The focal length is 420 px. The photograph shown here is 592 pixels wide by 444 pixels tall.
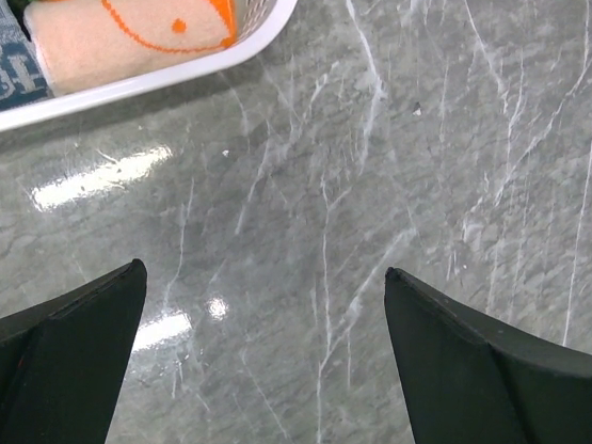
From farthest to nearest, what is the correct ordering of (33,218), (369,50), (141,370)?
(369,50), (141,370), (33,218)

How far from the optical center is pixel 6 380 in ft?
0.240

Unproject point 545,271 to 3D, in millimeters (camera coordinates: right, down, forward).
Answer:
(264, 53, 448)

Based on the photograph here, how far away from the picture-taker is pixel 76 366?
9.8 cm

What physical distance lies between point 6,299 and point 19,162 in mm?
103

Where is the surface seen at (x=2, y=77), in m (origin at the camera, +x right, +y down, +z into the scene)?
(-0.172, -0.085, 0.237)

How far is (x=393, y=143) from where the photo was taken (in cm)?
38.0

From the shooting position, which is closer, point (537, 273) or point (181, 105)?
point (181, 105)

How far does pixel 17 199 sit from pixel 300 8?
26.6 cm

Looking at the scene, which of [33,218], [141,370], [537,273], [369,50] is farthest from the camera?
[537,273]

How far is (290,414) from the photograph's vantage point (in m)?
0.383

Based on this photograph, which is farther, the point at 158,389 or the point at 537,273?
the point at 537,273

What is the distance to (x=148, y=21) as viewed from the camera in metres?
0.256

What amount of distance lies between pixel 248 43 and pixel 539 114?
32.2cm

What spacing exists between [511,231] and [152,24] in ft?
1.237

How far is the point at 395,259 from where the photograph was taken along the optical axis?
39.4 cm

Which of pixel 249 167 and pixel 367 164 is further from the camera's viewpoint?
pixel 367 164

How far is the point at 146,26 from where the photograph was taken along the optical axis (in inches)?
10.10

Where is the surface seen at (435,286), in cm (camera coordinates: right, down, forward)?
(13.6, 6.3, 41.1)

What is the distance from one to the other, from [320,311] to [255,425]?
0.391 feet

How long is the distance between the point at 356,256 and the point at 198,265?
0.141 meters

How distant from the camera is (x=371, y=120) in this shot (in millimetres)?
372

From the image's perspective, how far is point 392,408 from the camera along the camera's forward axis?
0.413 metres
